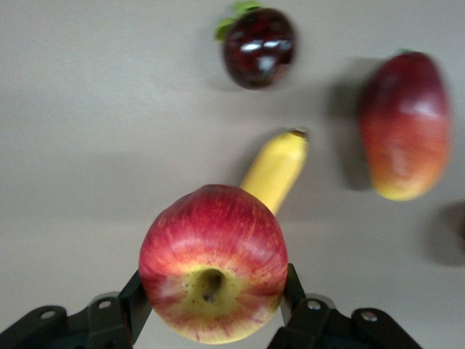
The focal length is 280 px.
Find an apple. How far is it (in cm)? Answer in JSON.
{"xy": [213, 254], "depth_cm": 11.8}
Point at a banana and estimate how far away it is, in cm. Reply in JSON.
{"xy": [273, 172], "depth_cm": 24.4}
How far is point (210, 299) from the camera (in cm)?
12.6
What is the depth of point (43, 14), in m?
0.25
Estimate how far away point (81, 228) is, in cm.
30.6
